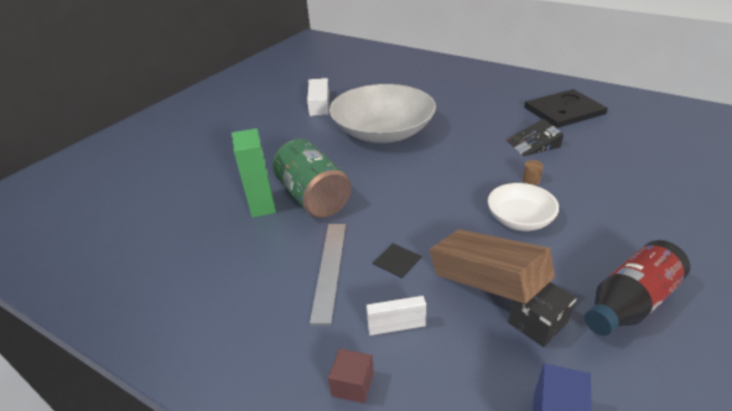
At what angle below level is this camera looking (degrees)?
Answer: 37°
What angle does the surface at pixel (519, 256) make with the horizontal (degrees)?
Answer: 22°
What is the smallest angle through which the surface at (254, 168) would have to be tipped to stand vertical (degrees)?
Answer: 0°
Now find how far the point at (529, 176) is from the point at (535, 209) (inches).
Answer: 3 inches
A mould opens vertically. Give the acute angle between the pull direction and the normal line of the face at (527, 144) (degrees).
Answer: 19°
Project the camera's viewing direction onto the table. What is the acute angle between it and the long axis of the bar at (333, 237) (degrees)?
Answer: 6°
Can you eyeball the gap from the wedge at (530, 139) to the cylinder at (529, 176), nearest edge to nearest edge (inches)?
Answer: 2 inches
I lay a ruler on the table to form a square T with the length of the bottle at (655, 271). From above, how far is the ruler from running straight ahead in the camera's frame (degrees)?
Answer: 38°
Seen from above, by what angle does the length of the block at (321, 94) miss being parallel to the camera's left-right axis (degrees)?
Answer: 87°
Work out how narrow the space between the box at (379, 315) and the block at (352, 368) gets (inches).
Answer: 2 inches
